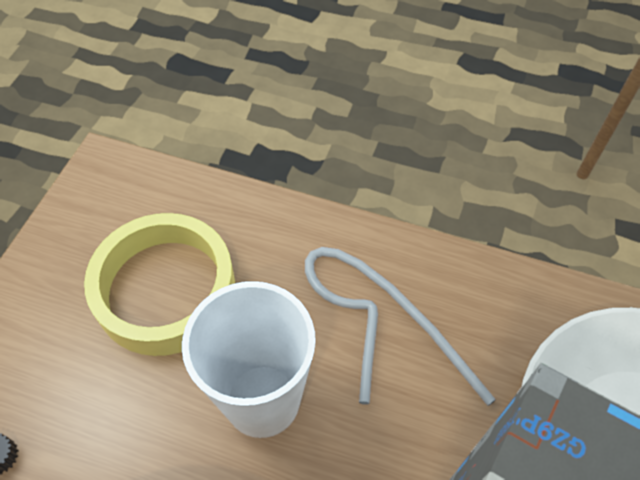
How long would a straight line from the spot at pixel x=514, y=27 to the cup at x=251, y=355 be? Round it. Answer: 164 cm
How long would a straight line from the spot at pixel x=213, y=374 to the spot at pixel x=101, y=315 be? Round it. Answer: 9 cm
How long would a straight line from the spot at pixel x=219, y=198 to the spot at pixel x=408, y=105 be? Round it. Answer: 123 cm
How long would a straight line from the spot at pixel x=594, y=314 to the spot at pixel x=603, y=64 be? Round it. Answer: 151 cm
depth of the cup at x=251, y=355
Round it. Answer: 40 cm
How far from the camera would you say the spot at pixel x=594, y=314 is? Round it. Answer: 41 cm
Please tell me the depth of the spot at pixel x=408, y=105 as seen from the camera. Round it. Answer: 163 cm
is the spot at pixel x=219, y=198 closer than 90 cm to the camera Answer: yes
